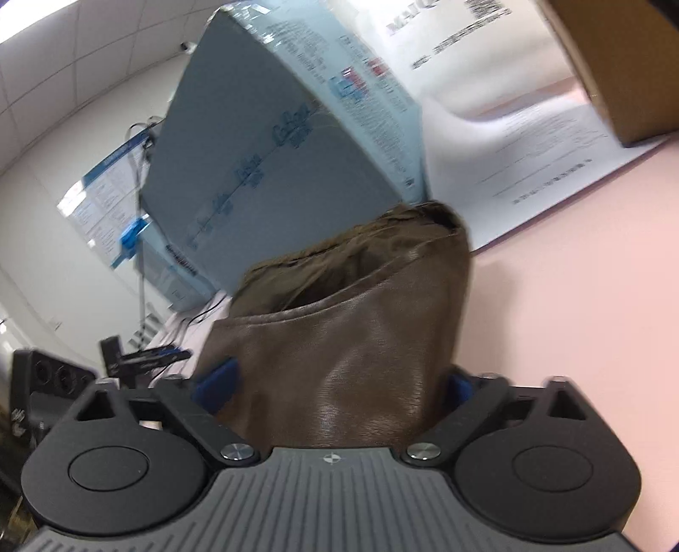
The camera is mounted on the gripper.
> please estimate depth for the surface at (x=146, y=99)
(in inches) Answer in JSON.
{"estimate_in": 97.0}
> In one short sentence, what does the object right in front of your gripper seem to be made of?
It seems to be made of leather or a leather-like material.
> Depth of the surface at (x=503, y=332) from the viewer? (in inches) Answer in JSON.
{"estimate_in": 5.2}
> How much further from the camera does the surface at (x=303, y=243) appear to be than the large grey-blue printed box seen at (x=272, y=140)? (in inches) Answer in JSON.
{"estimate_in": 3.5}
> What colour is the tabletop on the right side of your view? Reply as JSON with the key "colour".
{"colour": "pale pink"}
> distance camera the surface at (x=140, y=80)
(in inches) Answer in JSON.
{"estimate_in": 95.0}
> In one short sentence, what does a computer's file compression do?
It makes files take up less storage space by encoding their data more efficiently.
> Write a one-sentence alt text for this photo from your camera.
A robot gripper reaches towards a dark item on a table, with boxes and printed paper behind it.
